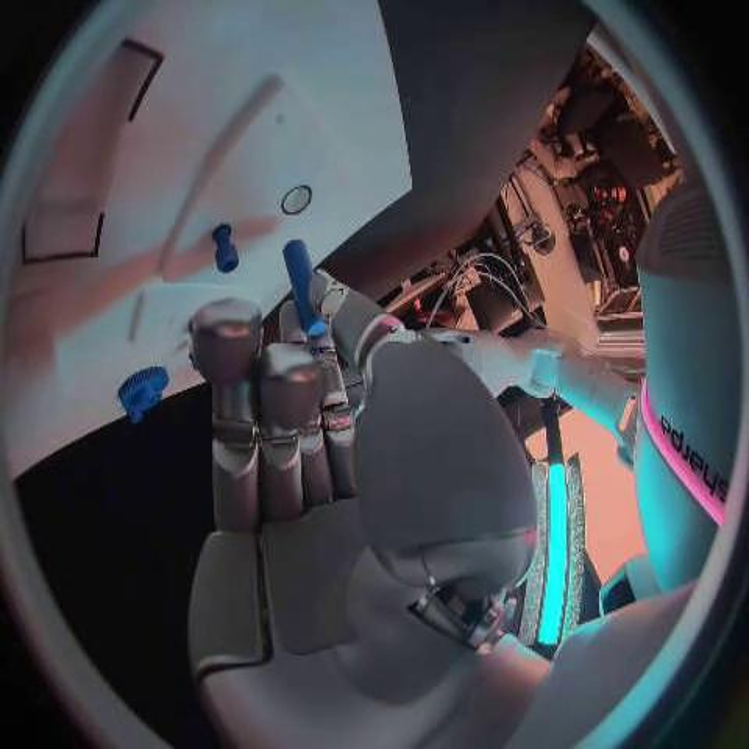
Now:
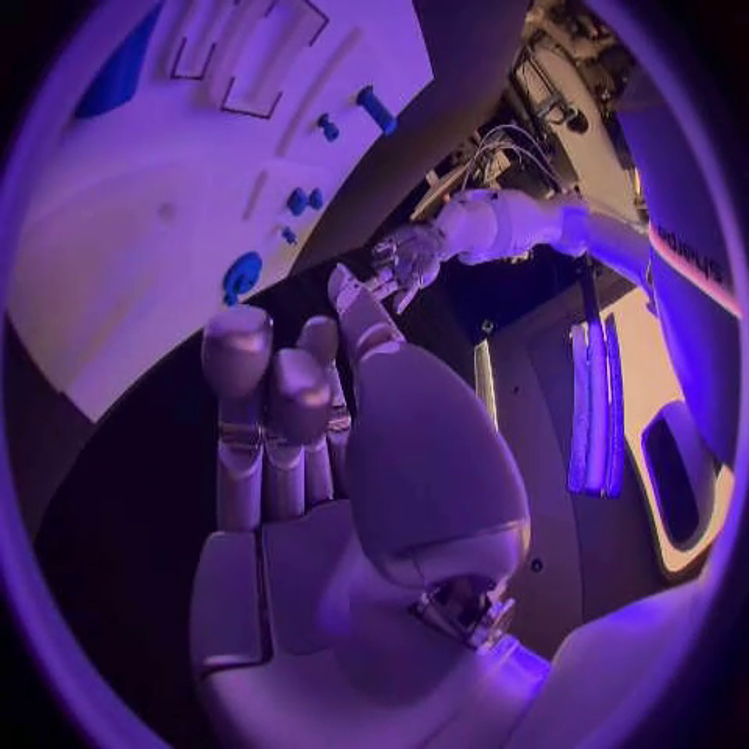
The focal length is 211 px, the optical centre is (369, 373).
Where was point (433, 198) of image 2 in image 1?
[404, 301]
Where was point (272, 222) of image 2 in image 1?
[174, 340]
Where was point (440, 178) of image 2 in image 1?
[413, 284]
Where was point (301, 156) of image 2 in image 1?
[197, 276]
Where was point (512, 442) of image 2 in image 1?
hidden
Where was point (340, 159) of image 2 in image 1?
[270, 275]
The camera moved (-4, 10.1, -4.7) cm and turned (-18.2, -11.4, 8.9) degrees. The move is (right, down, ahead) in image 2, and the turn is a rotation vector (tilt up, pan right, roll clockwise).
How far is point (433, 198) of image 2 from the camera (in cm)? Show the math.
Same point in image 1: (404, 301)
Lens distortion: too large to triangulate
Depth ≈ 144.9 cm
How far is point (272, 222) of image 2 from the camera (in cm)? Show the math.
Same point in image 1: (174, 340)
Lens distortion: too large to triangulate
Depth ≈ 22.1 cm
